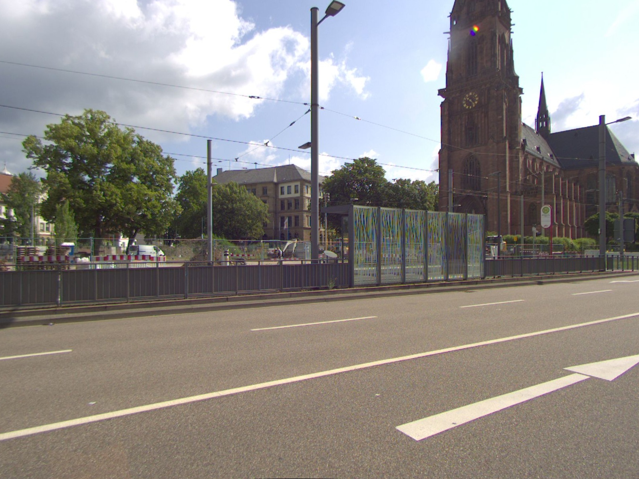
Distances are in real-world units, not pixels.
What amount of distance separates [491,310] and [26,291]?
10.4 meters

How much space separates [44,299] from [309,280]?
702 cm

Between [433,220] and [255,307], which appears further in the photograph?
[433,220]

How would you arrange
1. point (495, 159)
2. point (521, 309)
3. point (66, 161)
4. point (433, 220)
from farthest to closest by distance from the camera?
point (495, 159) > point (66, 161) > point (433, 220) > point (521, 309)

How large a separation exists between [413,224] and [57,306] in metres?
11.5

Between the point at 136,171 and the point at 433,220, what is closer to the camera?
the point at 433,220

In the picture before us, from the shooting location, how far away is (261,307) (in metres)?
9.86

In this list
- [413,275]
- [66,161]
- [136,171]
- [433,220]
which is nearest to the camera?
[433,220]

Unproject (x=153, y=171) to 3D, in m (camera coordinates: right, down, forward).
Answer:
(-27.42, -10.90, 63.77)

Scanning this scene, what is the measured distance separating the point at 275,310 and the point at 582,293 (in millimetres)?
10080

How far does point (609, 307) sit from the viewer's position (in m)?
9.89

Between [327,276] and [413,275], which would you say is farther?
[413,275]

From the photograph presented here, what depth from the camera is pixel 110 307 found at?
29.1ft

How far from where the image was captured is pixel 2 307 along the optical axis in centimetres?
785

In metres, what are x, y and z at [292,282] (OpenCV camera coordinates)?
(-0.85, 1.27, 11.97)

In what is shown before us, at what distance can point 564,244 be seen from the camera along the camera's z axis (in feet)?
213

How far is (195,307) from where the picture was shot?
31.5 feet

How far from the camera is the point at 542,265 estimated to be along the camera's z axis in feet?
66.4

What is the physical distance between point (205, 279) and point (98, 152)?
50378 millimetres

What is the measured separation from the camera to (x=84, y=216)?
2140 inches

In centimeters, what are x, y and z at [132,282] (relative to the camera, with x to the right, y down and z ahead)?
(-460, 102, 941)

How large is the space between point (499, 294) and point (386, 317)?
6.04m

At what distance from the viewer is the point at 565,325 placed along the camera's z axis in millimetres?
7363
